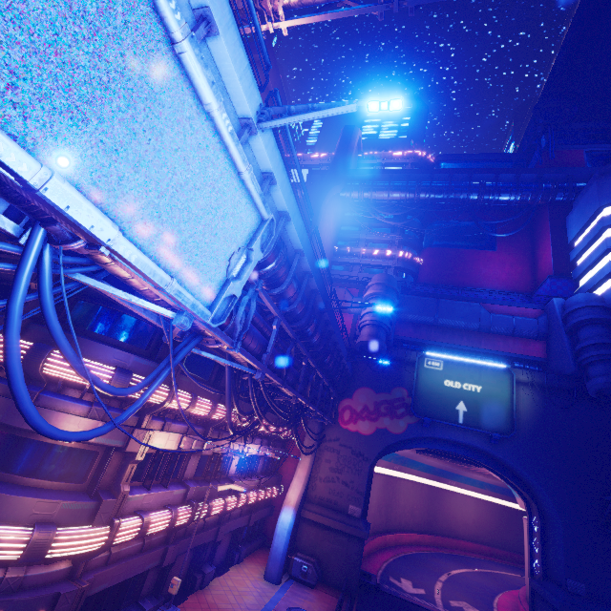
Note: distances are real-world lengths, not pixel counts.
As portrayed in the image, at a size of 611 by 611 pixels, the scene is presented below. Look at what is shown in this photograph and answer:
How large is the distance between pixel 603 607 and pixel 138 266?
31852 mm

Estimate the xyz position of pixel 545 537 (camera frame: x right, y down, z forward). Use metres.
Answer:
(17.89, 17.32, 22.77)

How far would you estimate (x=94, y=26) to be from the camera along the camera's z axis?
11.3 feet

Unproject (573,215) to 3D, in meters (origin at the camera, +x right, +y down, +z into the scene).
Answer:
(30.57, -10.30, 34.88)

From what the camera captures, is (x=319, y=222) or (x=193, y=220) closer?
(x=193, y=220)

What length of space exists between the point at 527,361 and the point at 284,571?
27153 mm

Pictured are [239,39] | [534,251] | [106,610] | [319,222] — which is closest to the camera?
[239,39]

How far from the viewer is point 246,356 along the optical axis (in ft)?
32.5

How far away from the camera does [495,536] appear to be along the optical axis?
50.2 metres

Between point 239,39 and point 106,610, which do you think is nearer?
point 239,39

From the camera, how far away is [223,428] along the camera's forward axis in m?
18.2

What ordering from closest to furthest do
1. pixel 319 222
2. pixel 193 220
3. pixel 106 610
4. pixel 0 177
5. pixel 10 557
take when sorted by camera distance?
1. pixel 0 177
2. pixel 193 220
3. pixel 10 557
4. pixel 106 610
5. pixel 319 222

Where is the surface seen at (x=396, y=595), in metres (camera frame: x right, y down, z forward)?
(7.18, 22.81, 24.05)

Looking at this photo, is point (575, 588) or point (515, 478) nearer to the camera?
point (575, 588)

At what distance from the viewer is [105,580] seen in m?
10.9

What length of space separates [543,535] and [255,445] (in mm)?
22652

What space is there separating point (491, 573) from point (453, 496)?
10974 millimetres

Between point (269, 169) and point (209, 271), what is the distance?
3.72 metres

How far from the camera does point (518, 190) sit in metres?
39.0

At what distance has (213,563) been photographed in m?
19.4

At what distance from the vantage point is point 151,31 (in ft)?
13.1

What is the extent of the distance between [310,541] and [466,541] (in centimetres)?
3926

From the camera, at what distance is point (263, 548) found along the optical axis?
25547 mm
